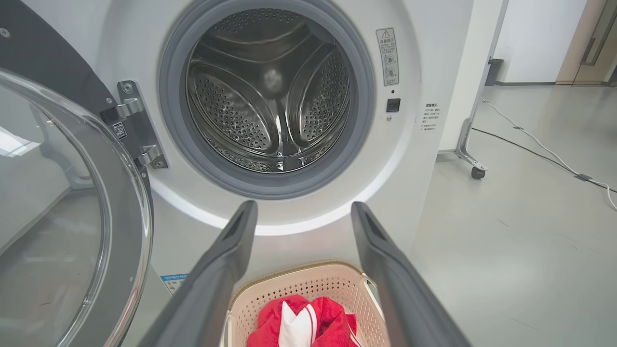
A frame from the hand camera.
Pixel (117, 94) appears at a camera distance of 31.4 cm.
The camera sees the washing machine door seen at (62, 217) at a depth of 21.4 cm.
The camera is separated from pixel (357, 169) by 43.1 cm.
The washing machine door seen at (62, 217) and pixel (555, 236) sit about 113.7 cm from each other.
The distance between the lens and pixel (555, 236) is 71.1 cm.
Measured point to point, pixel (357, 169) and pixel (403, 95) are 14.5 cm apart.
